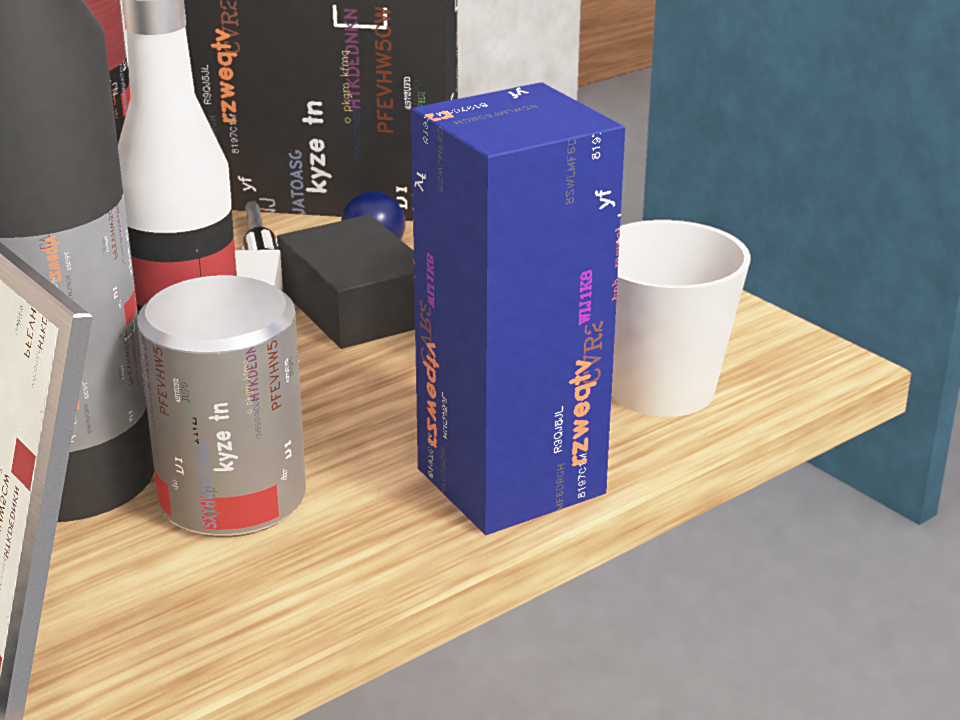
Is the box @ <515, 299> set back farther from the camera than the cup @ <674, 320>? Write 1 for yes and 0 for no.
0
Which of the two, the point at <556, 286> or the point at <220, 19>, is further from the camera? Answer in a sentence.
Of the point at <556, 286> and the point at <220, 19>, the one farther from the camera is the point at <220, 19>.
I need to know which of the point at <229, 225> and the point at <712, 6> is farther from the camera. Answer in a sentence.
As for the point at <229, 225> and the point at <712, 6>, the farther away is the point at <712, 6>.
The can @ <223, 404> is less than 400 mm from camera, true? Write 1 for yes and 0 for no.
0
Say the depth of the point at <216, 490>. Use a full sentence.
The camera's distance to the point at <216, 490> comes out to 749 mm.
